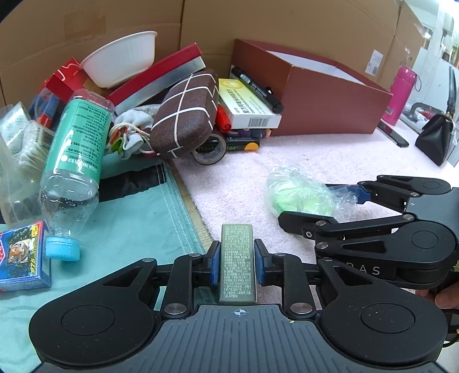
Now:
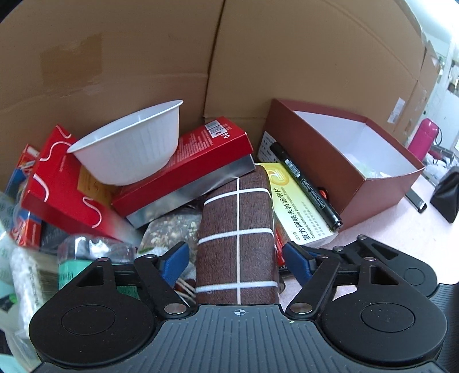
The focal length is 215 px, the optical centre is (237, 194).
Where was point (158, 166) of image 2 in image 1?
[139, 70]
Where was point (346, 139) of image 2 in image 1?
hidden
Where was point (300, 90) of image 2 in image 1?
[260, 33]
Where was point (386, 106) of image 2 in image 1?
[360, 56]
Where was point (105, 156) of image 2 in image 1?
[104, 60]
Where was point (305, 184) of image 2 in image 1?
[253, 86]
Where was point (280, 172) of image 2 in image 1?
[236, 83]
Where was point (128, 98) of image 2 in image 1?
hidden
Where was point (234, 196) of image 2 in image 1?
[186, 80]
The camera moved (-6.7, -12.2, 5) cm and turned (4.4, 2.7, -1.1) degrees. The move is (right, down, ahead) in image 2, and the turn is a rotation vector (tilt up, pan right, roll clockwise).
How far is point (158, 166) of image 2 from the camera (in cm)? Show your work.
Same point in image 1: (139, 70)
Lens distortion: too large to triangulate
Depth ≈ 17.4 cm
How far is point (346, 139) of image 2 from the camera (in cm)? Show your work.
Same point in image 1: hidden, so can't triangulate
Depth ≈ 43.9 cm
